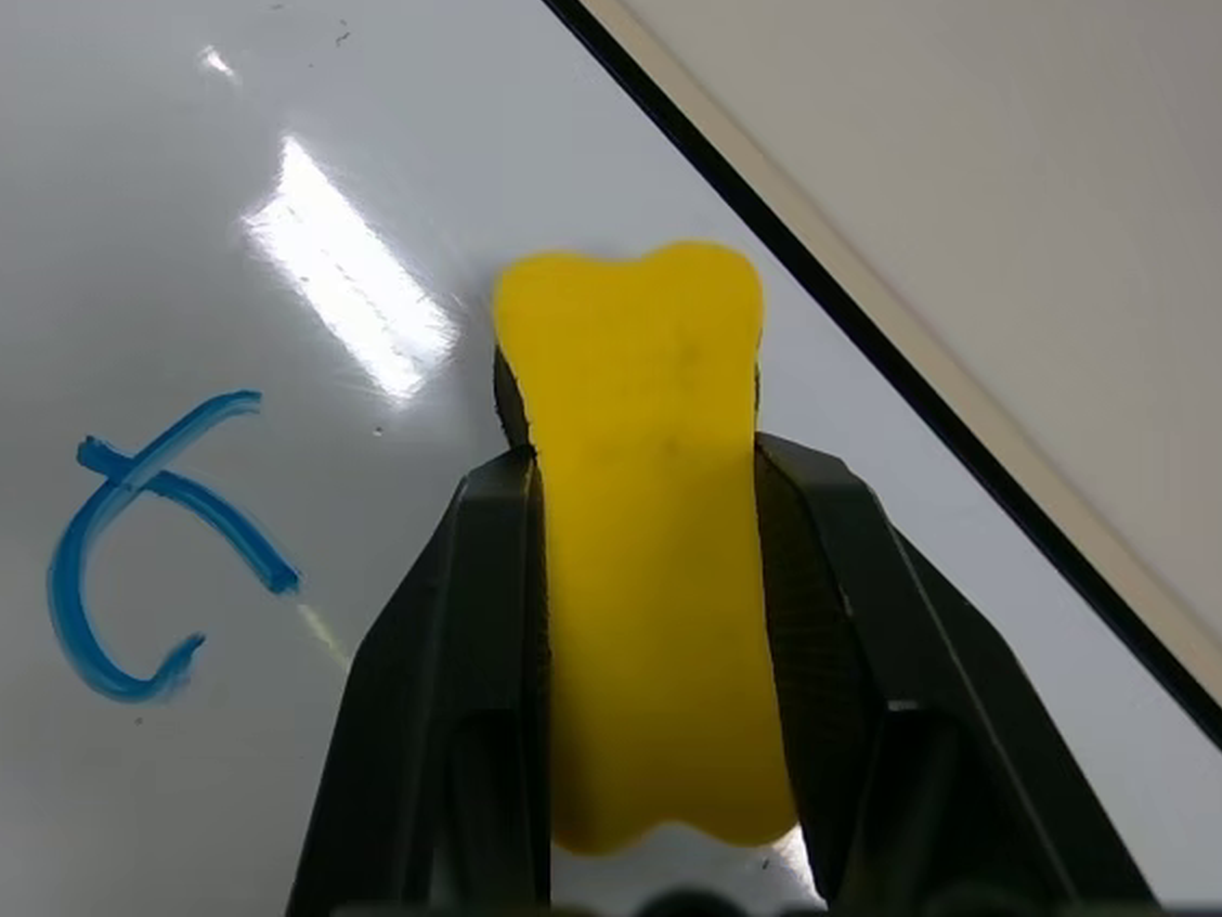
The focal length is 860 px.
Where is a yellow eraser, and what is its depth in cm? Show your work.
Position in the image: (631, 354)
Endpoints: (625, 262), (660, 820)
Apparent size = √((660 - 625)² + (820 - 262)²) = 559 px
Physical size ≈ 6.0 cm
Distance from the camera = focal length × physical size / apparent size = 860 × 6.0 / 559 = 9.2 cm
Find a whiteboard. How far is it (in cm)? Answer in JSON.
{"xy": [228, 135], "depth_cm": 12.1}
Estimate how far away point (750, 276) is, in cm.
9.8
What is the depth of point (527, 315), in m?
0.10
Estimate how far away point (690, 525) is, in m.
0.09
